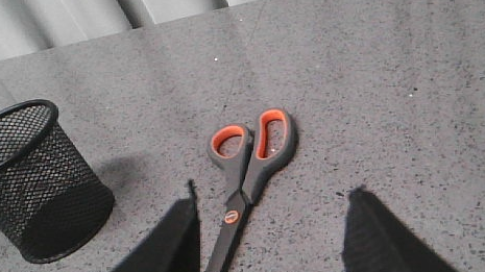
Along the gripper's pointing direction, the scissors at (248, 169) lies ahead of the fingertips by 250 mm.
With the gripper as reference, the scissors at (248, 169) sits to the left.
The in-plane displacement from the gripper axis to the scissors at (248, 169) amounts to 17 mm left and 123 mm down.
